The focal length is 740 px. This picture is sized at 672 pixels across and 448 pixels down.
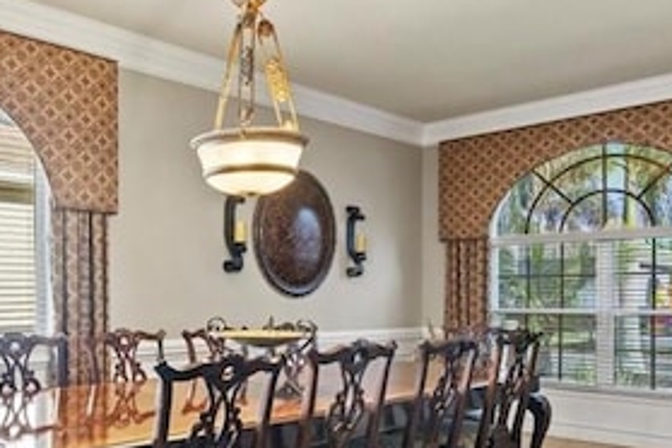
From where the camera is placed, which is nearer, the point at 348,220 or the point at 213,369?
the point at 213,369

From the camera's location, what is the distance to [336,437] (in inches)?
105

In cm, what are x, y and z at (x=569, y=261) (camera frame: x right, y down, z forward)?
(180, 34, 654)

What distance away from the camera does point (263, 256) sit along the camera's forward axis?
5.39 metres

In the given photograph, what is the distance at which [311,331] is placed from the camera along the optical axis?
141 inches

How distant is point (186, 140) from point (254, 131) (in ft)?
6.66

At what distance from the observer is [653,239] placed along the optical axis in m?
6.20

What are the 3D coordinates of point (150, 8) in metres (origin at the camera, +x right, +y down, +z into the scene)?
(-1.03, -1.18, 4.07)

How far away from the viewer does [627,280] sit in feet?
20.7

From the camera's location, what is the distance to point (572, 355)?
6503 mm

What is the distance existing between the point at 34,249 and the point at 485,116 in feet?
13.9

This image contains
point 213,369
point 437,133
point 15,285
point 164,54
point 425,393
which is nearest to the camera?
point 213,369

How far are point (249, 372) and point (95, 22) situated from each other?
9.28 feet

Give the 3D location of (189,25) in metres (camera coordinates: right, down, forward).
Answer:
(-0.87, -1.15, 4.37)

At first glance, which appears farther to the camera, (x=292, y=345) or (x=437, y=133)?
(x=437, y=133)

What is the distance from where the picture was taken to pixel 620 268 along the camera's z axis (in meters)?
6.32

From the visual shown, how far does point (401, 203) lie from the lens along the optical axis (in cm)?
694

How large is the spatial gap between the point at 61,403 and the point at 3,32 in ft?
7.15

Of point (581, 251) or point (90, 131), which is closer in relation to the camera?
point (90, 131)

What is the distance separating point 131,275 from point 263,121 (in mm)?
1701

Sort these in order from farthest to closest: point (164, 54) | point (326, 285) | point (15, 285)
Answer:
point (326, 285), point (164, 54), point (15, 285)

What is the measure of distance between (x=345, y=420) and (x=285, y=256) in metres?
2.96

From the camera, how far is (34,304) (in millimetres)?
3919
